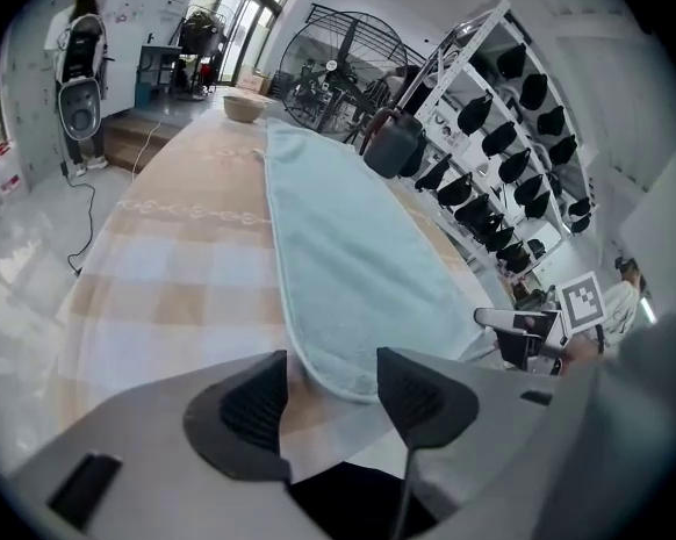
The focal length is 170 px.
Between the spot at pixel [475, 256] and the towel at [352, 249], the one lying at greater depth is the spot at pixel [475, 256].
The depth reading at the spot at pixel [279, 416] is 80 millimetres.
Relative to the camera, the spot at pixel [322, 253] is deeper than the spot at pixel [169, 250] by 79 millimetres.
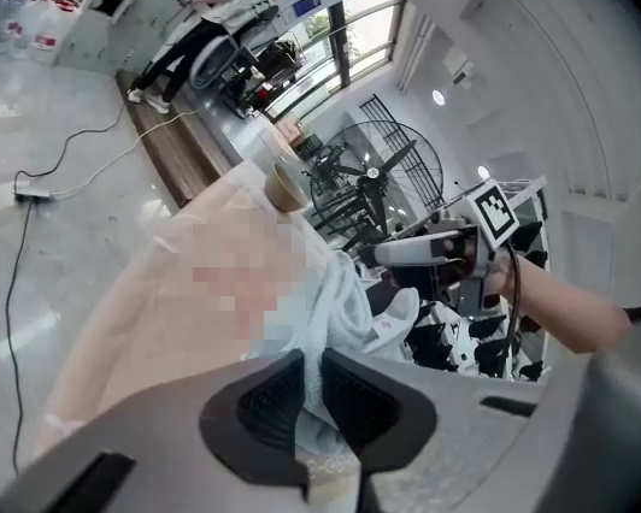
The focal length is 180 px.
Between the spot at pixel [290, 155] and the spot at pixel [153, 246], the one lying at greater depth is the spot at pixel [290, 155].
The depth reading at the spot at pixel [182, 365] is 88 millimetres.
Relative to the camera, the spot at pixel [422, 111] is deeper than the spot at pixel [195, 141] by 3684 millimetres.
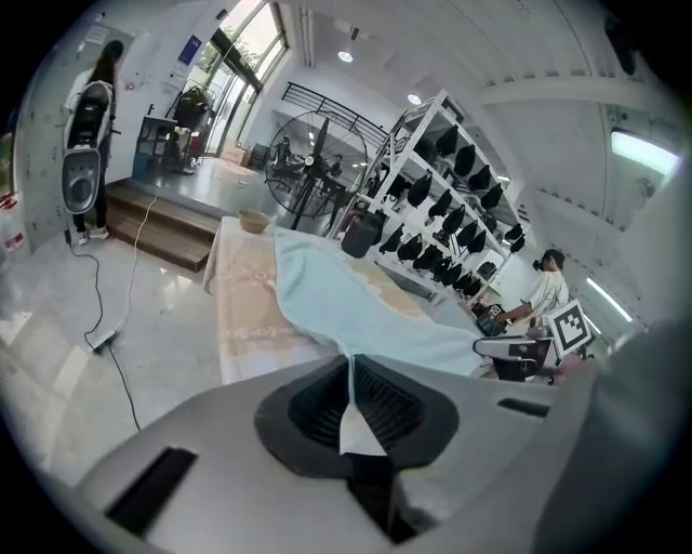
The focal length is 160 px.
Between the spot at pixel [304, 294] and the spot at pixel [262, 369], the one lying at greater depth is the spot at pixel [304, 294].
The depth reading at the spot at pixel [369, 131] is 4909 millimetres.
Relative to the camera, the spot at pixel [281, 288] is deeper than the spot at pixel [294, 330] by 70 millimetres.
